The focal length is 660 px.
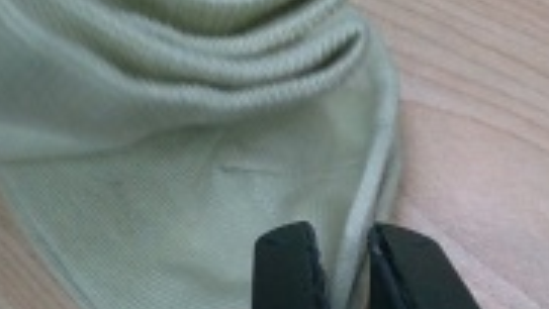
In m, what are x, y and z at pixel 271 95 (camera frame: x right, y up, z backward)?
(0.000, 0.009, -0.105)

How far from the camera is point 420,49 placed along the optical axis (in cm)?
13.8

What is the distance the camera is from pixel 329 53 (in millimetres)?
115

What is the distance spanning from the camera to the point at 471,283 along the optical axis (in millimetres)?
116

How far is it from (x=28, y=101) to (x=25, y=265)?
0.07 metres

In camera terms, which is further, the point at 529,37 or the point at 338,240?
the point at 529,37

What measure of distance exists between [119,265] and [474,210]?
0.218 ft

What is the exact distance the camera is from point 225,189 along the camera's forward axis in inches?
4.65

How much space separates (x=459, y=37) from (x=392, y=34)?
0.01 metres

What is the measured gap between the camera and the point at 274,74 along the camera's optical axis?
10.7cm

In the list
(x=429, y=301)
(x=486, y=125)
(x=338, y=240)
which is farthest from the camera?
(x=486, y=125)

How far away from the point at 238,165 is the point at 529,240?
54 millimetres

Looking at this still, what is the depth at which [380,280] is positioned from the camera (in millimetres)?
87

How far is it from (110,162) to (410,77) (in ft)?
0.20

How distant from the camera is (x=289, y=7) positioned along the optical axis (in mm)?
124

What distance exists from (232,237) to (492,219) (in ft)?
0.16

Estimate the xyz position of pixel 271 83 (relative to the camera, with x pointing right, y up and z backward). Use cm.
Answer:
(0.0, 1.1, -10.7)

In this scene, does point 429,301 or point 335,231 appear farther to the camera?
point 335,231

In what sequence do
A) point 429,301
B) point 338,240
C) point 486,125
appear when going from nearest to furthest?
point 429,301
point 338,240
point 486,125

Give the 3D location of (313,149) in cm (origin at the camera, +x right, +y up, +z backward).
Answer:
(0.7, 0.1, -11.4)

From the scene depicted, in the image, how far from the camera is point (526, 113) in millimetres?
127

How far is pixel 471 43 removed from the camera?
136 mm
